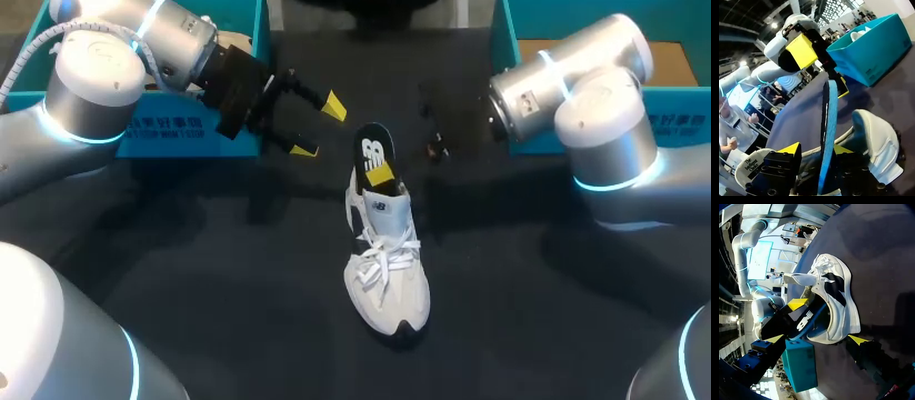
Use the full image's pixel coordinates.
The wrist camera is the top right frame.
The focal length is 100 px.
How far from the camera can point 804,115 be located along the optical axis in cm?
47.9

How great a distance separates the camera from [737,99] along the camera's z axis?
1.807 metres

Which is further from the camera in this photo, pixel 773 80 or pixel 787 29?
pixel 773 80

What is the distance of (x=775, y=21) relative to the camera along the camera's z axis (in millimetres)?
4898

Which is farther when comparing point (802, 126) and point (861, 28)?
point (861, 28)

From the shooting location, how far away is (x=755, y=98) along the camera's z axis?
321.5 cm

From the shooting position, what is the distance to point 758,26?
14.288 feet

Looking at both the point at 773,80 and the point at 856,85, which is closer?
the point at 856,85

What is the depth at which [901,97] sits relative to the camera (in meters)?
0.177

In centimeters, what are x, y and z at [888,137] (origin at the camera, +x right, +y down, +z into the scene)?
(6.5, 3.4, 7.2)

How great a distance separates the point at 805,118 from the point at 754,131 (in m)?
1.207

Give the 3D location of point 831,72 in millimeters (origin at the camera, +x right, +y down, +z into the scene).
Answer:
(29, -54, 207)

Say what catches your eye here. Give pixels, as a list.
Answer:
- insole (827, 127)

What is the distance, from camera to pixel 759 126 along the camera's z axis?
8.230ft

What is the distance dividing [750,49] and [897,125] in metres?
7.615

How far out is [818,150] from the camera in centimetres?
12.2

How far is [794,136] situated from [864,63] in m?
0.371

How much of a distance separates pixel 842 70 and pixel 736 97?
2.321m
